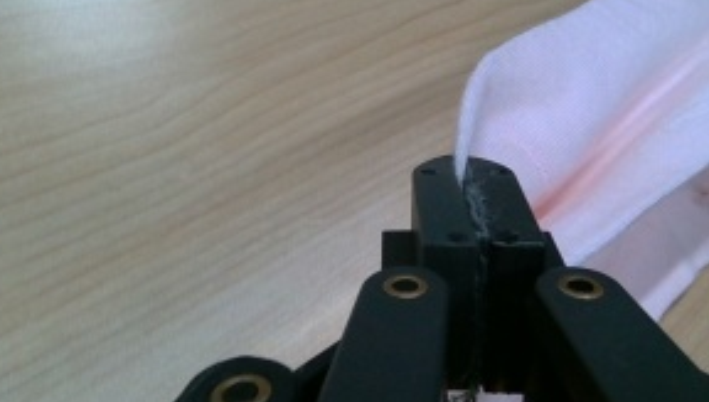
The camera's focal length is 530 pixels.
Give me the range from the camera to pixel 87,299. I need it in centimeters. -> 14.8 centimeters
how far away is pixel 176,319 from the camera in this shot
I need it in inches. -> 5.9 inches
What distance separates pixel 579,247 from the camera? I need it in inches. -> 4.9 inches
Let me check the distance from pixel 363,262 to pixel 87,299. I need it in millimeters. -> 76 millimeters
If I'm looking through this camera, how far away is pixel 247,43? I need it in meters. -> 0.215 meters
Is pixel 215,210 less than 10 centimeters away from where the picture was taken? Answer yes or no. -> No
